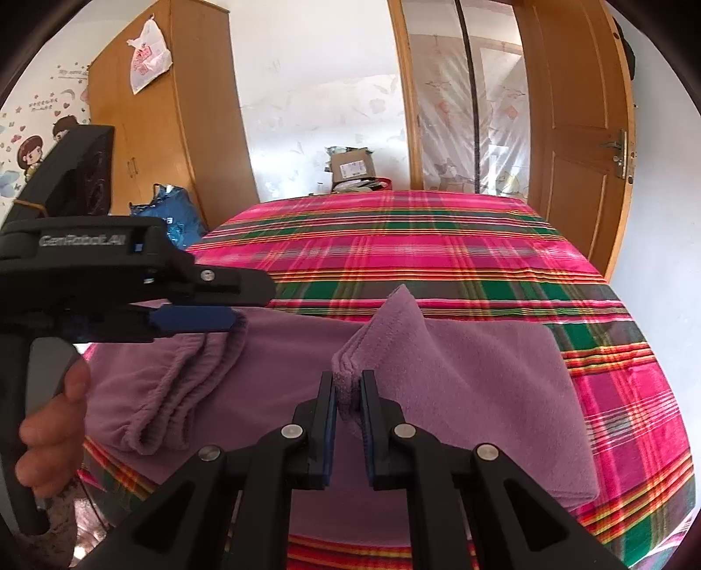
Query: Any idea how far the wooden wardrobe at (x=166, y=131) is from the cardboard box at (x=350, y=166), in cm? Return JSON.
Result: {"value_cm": 94.6}
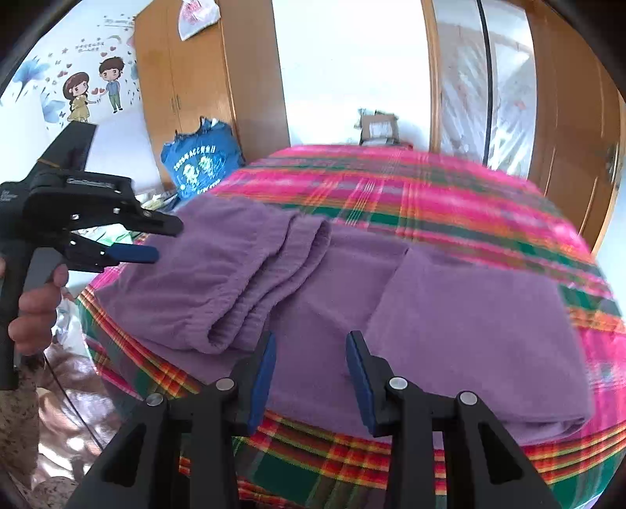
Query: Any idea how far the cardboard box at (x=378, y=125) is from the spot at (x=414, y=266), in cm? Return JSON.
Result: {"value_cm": 130.2}
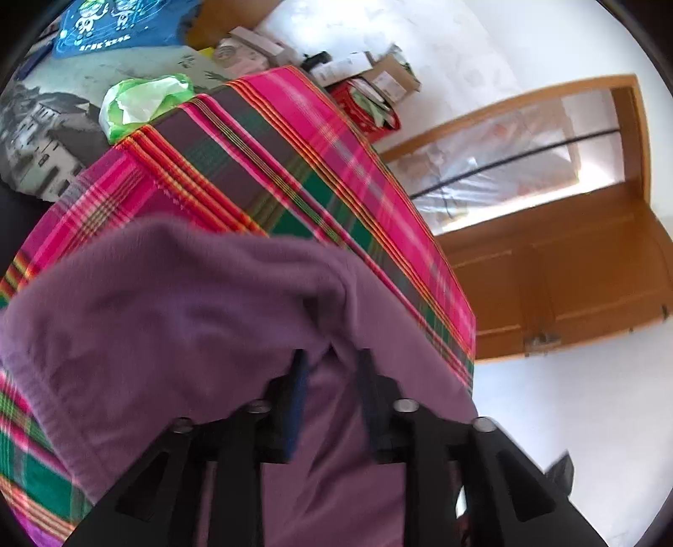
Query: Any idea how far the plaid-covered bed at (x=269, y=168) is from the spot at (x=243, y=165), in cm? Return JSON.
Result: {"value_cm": 3.0}
